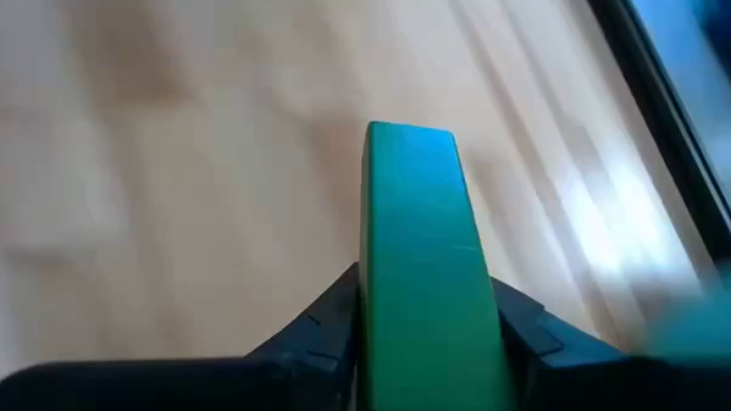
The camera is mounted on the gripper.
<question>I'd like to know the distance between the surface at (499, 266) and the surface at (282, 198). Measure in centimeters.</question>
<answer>12.9 cm.</answer>
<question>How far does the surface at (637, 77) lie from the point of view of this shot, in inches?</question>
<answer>12.3 in.</answer>
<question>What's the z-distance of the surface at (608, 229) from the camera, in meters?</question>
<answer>0.267 m.</answer>
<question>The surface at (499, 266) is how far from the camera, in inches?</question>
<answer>9.0 in.</answer>
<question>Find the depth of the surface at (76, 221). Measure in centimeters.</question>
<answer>16.2 cm.</answer>
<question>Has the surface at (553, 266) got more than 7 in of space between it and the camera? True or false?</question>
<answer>True.</answer>
